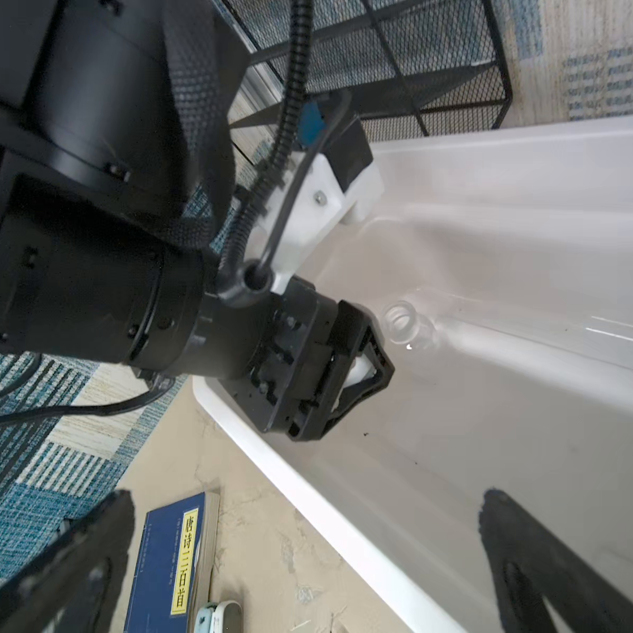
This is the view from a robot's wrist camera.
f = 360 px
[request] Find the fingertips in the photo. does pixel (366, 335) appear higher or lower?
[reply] higher
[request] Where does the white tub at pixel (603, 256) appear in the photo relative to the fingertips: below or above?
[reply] above
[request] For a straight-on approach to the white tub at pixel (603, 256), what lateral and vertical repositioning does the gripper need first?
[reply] right 7.7in and up 0.5in
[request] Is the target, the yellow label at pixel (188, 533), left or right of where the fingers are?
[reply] left
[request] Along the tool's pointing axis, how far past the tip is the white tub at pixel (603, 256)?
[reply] 6.3in
